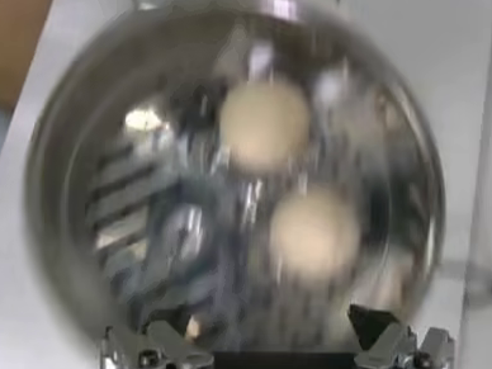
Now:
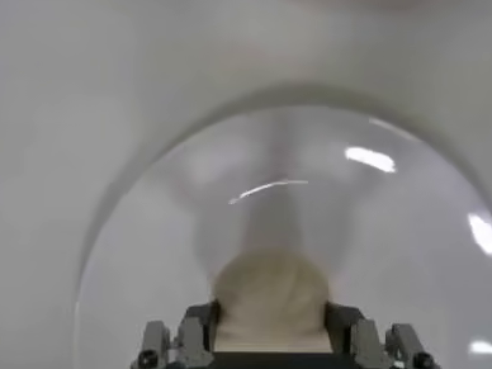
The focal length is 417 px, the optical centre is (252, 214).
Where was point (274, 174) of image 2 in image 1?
out of view
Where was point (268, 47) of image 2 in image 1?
hidden
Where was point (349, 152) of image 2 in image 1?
out of view
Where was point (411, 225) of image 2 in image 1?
out of view
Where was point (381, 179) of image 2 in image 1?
out of view
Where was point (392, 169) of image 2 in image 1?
out of view
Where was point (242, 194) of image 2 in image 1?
out of view
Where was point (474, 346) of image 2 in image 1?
out of view
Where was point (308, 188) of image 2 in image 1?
out of view
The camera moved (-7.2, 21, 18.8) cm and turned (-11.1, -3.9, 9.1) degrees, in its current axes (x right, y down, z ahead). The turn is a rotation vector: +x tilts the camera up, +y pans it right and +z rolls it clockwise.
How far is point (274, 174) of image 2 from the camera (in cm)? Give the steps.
In image 1: out of view, so can't triangulate
Estimated depth ~ 29.1 cm
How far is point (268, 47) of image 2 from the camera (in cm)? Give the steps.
In image 1: hidden, so can't triangulate
Estimated depth ~ 30.1 cm
